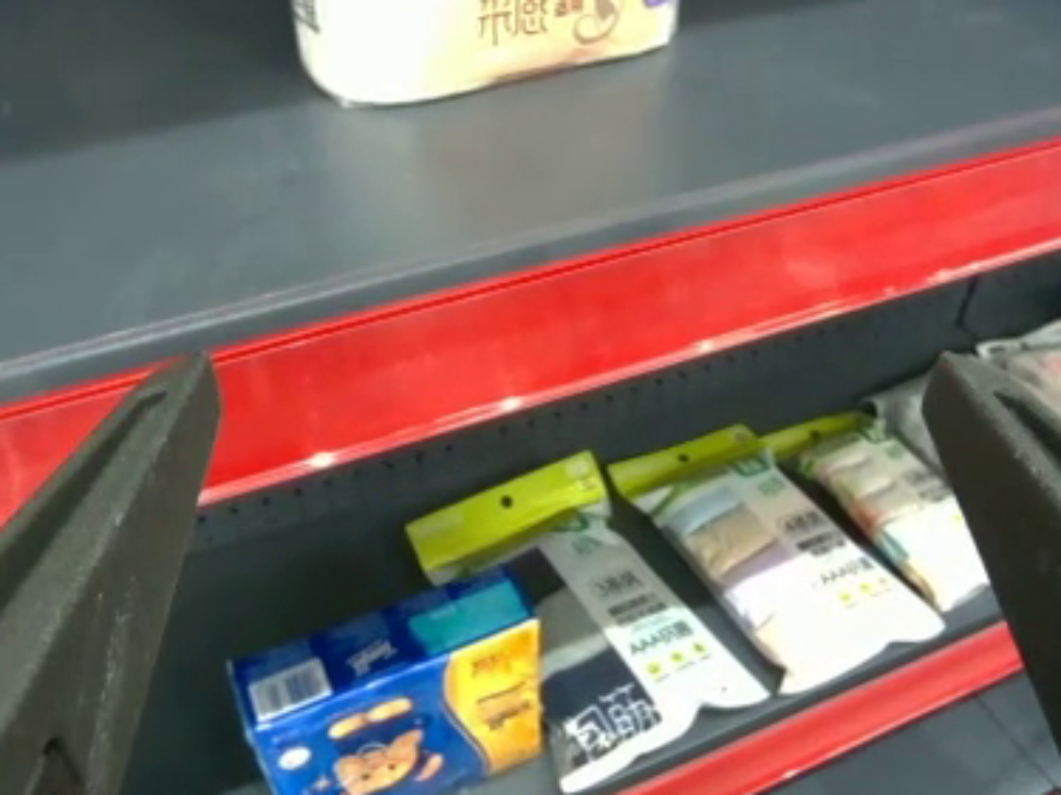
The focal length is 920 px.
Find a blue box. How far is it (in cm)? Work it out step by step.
Location: (386, 705)
Edge pixels: (259, 761), (535, 660)
Apparent size = sqrt((535 - 259)**2 + (761 - 660)**2) = 294 px
Actual size ~ 15.7 cm
Depth = focal length * actual size / apparent size = 920 * 15.7 / 294 = 49.1 cm
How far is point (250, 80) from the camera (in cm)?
36.9
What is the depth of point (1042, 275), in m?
0.906
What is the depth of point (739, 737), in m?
0.595
